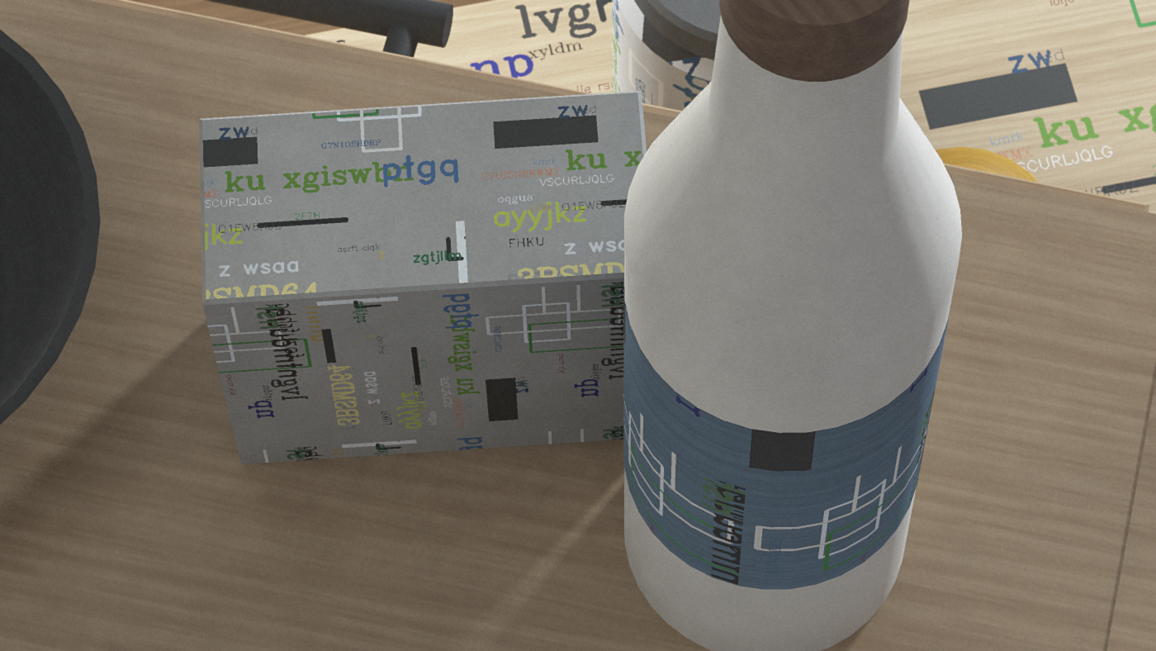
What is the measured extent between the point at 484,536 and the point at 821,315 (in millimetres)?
166

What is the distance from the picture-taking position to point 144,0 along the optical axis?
90.84 inches

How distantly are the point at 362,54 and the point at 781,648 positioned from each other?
0.185 metres

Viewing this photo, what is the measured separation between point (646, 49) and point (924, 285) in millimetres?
497

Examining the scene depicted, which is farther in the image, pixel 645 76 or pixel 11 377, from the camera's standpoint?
pixel 645 76

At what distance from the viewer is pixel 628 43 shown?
1104 millimetres

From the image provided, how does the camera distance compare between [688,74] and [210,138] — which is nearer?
[210,138]

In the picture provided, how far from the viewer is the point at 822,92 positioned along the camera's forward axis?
1.789ft

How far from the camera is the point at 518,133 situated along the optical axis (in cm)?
69.4

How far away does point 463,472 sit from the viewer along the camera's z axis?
2.449 ft

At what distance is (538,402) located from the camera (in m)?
0.729

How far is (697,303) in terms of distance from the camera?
1.965ft

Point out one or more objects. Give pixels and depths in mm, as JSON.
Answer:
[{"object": "bottle", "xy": [784, 330], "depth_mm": 595}]

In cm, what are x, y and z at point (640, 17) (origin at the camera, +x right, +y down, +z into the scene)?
(2.0, -9.7, 109.0)

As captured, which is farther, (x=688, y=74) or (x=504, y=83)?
(x=688, y=74)

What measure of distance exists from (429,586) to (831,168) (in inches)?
7.90

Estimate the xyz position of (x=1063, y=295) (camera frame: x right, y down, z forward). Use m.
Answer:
(0.107, -0.007, 0.763)

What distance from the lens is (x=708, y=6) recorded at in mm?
1072
